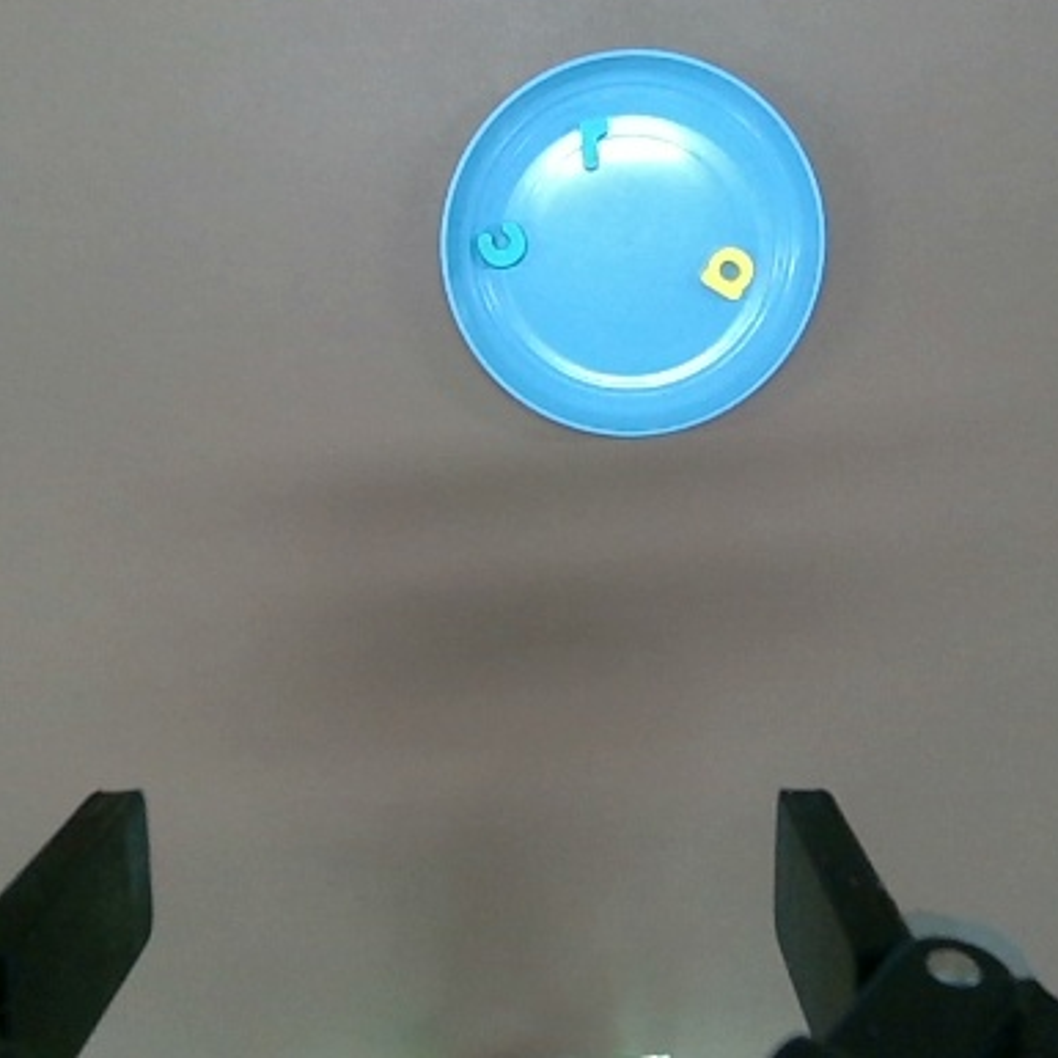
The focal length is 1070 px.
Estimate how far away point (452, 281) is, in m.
0.552
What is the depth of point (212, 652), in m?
0.618
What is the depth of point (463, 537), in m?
0.602
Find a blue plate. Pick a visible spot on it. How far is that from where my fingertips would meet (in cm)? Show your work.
Where the fingertips would meet: at (466, 813), depth ≈ 16.4 cm
Blue plate: at (625, 331), depth ≈ 57.5 cm
Ahead = object depth - fingertip depth = 57.5 - 16.4 = 41.1 cm
Right of the fingertips ≈ 6.0 cm
Down from the fingertips ≈ -10.5 cm
Total distance = √(ahead² + right² + down²) = √(41.1² + 6.0² + (-10.5)²) = 42.8 cm
